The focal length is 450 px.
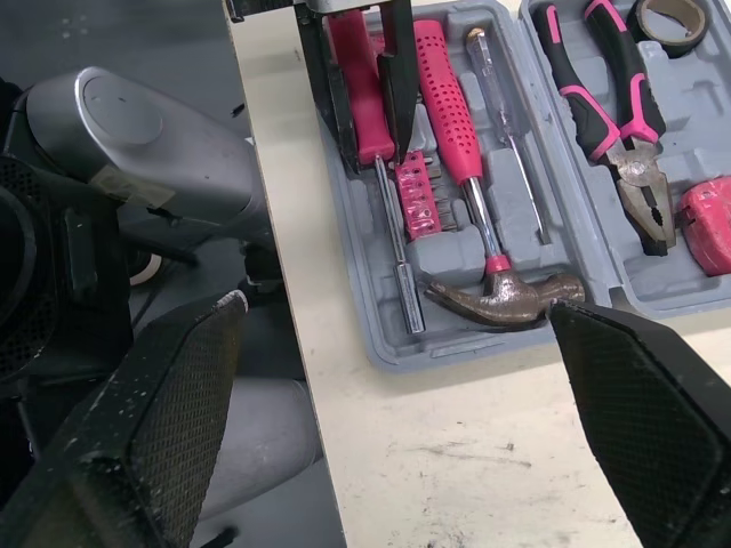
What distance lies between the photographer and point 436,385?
0.704 ft

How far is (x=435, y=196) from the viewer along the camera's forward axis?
9.06 inches

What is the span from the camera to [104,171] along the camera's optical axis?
312mm

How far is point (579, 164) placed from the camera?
0.232 m

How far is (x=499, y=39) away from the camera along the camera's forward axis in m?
0.251

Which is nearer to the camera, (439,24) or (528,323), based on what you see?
(528,323)

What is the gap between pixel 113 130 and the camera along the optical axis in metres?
0.306

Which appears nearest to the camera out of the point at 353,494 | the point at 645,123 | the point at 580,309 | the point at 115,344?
the point at 580,309

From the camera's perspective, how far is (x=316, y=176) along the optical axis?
24.5 cm

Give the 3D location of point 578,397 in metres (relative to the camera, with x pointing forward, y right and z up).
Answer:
(0.091, 0.043, -0.025)

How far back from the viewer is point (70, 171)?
1.033 ft

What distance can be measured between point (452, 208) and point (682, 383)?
0.175 meters

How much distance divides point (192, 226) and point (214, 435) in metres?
0.377

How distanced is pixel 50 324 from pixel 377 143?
0.193m

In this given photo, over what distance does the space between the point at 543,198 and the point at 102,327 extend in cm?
26.0

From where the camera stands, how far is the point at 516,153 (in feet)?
0.772

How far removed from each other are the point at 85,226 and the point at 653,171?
12.62 inches

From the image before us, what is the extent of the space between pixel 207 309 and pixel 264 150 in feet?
0.612

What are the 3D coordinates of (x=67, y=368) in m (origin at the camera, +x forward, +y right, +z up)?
(0.248, -0.167, -0.050)

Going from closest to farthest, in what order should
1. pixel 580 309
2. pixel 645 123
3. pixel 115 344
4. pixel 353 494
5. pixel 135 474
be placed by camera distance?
1. pixel 135 474
2. pixel 580 309
3. pixel 353 494
4. pixel 645 123
5. pixel 115 344

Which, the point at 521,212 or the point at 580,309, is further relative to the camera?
the point at 521,212

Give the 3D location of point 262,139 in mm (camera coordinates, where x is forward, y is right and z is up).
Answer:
(252, -59, 78)
